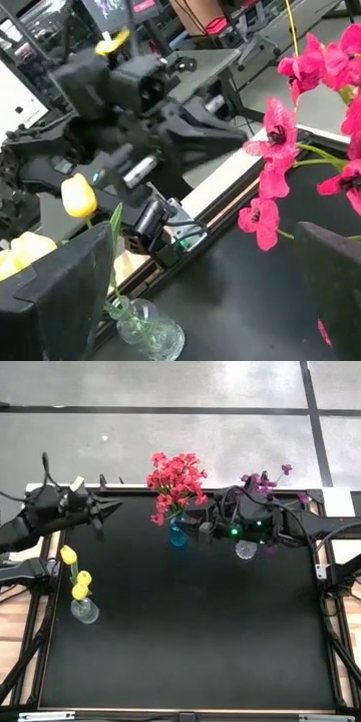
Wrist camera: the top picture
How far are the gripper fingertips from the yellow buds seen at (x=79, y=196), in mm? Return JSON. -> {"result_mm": 277}
